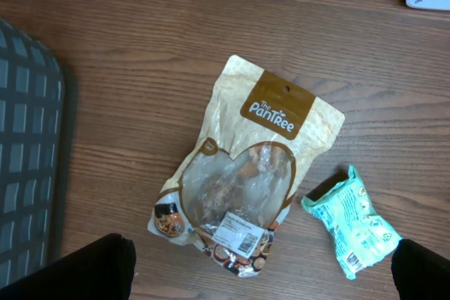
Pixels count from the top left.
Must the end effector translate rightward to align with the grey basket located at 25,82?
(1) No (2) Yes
(1)
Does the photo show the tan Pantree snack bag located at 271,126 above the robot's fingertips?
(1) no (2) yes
(2)
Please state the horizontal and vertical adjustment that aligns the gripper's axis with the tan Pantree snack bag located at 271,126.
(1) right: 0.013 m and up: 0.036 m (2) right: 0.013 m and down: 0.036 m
(2)
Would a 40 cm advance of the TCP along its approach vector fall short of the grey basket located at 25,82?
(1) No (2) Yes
(1)
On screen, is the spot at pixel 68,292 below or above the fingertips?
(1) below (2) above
(1)
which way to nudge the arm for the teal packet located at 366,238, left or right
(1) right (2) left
(1)
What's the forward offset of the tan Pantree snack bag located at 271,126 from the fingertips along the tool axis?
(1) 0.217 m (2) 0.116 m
(1)
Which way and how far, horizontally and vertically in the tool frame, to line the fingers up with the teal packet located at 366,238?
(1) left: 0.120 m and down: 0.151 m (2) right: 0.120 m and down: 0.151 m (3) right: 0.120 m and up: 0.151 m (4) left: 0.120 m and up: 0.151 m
(2)
